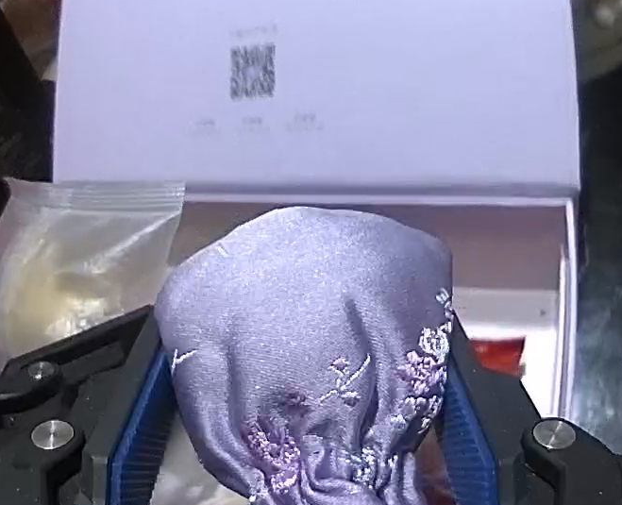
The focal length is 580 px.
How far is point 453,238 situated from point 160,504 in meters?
0.15

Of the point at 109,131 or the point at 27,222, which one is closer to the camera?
the point at 27,222

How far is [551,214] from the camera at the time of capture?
168 millimetres

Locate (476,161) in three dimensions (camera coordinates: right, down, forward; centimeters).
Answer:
(5.1, -2.7, 17.3)

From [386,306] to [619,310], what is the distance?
14.2cm

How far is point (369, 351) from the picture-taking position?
0.317ft

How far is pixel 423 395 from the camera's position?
97 millimetres

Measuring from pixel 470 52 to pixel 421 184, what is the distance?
0.147 feet

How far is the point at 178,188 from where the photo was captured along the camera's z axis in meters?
0.17

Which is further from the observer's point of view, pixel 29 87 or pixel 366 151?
pixel 29 87

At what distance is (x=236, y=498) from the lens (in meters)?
0.18

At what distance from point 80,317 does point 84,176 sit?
0.09m

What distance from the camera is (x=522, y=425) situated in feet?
0.27

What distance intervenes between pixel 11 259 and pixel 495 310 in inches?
7.00

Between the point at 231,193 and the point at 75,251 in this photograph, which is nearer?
the point at 75,251

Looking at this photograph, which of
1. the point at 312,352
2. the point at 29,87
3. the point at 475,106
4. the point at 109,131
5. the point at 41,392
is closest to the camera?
the point at 312,352

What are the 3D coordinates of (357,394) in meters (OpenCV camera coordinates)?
(0.007, 0.023, 0.093)

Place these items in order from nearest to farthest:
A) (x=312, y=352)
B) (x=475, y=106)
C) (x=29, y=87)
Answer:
(x=312, y=352), (x=475, y=106), (x=29, y=87)

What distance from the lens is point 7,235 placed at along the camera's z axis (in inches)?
7.67

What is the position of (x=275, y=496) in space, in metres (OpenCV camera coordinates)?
(-0.006, 0.040, 0.089)

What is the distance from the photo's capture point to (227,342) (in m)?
0.10

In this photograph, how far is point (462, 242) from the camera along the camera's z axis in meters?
0.19

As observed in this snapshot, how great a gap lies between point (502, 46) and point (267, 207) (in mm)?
99
